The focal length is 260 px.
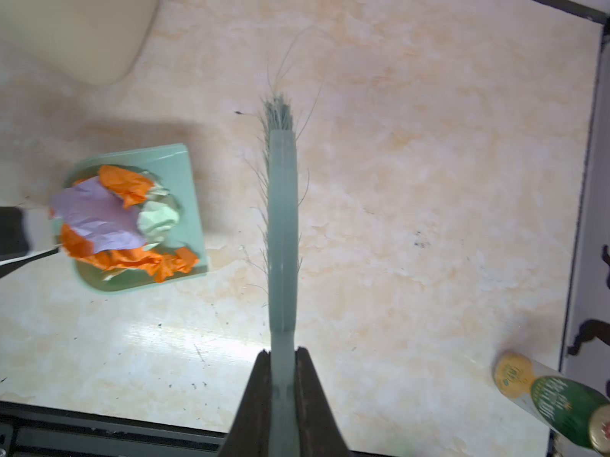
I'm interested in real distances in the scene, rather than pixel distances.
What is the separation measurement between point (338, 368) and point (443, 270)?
0.211 m

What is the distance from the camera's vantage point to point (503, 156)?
1.429ft

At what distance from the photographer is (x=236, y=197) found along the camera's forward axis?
0.354 metres

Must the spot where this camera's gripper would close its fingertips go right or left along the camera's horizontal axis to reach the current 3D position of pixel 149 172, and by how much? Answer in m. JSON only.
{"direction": "left", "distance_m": 0.170}

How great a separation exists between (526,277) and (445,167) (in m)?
0.210

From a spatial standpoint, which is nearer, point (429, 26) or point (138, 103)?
point (138, 103)

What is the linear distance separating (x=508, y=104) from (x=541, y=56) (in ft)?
0.331

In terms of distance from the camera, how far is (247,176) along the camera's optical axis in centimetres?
35.6

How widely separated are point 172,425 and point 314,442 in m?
0.392

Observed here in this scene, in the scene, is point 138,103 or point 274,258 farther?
point 138,103

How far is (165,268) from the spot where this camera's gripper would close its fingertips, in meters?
0.225

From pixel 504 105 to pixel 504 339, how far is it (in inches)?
13.64

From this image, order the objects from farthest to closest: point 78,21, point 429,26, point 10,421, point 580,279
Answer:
1. point 580,279
2. point 429,26
3. point 10,421
4. point 78,21

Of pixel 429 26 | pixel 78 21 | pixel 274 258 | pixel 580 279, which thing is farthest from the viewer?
pixel 580 279

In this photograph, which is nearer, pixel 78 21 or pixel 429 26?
pixel 78 21

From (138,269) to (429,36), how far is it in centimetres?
51.7

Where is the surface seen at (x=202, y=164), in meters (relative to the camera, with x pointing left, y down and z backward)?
(0.145, -0.085, -0.344)

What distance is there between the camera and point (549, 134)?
45.2 centimetres

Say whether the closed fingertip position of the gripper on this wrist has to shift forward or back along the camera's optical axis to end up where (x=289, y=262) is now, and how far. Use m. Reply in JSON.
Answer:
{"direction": "back", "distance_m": 0.017}

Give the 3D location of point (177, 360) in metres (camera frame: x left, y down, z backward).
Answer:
(0.174, 0.167, -0.341)

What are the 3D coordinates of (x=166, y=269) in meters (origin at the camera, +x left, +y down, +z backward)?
(0.153, 0.042, -0.269)

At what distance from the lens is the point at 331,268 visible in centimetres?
38.1

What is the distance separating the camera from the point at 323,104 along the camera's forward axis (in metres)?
0.377

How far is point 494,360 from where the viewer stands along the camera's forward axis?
0.432 meters

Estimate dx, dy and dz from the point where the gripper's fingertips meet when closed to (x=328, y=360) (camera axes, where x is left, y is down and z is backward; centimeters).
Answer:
(-4.1, 13.1, -28.5)

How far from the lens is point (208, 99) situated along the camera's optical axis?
345 mm

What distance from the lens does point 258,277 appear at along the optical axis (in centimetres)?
36.1
